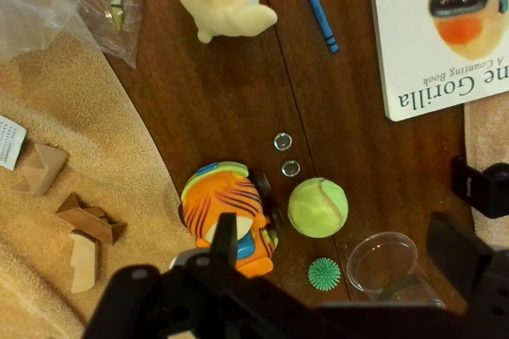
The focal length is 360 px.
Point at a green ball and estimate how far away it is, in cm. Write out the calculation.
Position in the image: (318, 208)
Edges: (318, 177), (318, 238)
Size in the image = 238 − 177 = 61 px
Real size ≈ 6.2 cm
Distance from the camera = focal length × real size ÷ size in the image = 360 × 6.2 ÷ 61 = 36.6 cm
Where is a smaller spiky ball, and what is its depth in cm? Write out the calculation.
Position in the image: (324, 274)
Edges: (316, 259), (331, 289)
Size in the image = √((331 − 316)² + (289 − 259)²) = 34 px
Real size ≈ 4.0 cm
Distance from the camera = focal length × real size ÷ size in the image = 360 × 4.0 ÷ 34 = 42.4 cm
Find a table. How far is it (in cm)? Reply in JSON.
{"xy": [367, 161], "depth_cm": 40.1}
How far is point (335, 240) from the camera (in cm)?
43.7
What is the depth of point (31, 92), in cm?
31.7
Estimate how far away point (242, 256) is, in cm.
36.0
